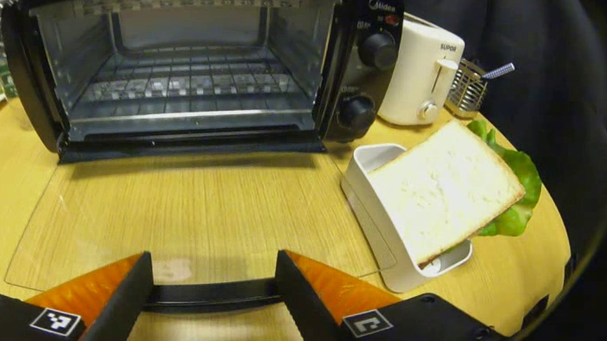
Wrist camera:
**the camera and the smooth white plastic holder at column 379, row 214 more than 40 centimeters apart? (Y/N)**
N

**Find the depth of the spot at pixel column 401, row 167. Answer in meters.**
about 0.245 meters

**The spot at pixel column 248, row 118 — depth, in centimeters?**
about 26.9 centimeters

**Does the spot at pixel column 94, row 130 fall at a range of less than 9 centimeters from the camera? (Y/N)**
N

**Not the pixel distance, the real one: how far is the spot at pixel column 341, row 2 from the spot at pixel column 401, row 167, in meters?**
about 0.166 meters

